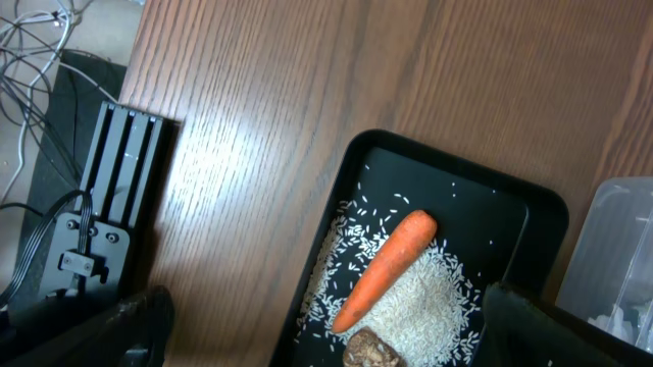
the carrot at (406, 244) lateral offset from jaws = right: 7 cm
the black tray at (502, 218) L-R distance from jaws = right: 16 cm
the black tray at (502, 218) camera distance = 30 cm
